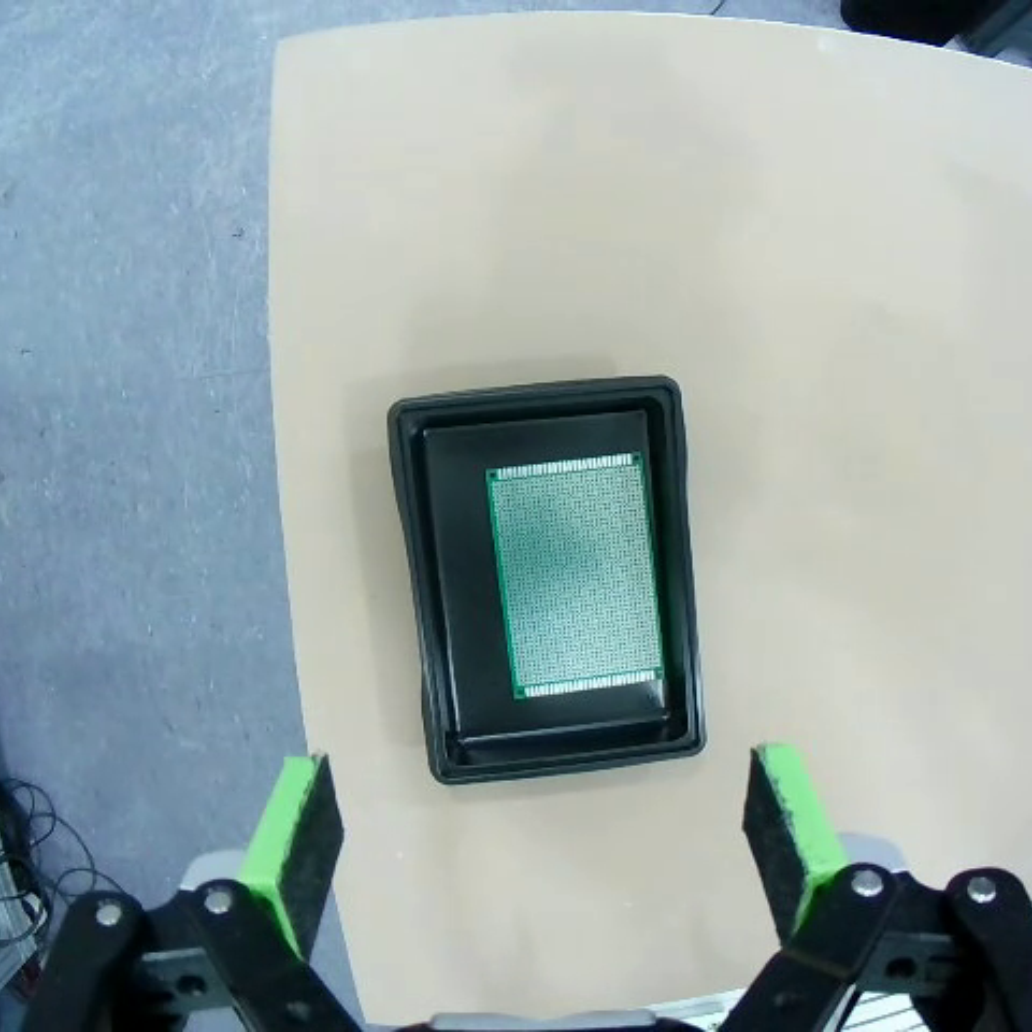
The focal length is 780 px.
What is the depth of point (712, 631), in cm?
40.6
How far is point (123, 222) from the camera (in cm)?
117.9
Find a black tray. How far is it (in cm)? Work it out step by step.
Location: (452, 441)
Edge pixels: (531, 387), (573, 771)
Span in the image = sqrt((573 - 531)^2 + (771 - 387)^2) = 386 px
Real span ≈ 19.0 cm
Depth = focal length * real span / span in the image = 780 * 19.0 / 386 = 38.4 cm
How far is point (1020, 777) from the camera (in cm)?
43.1
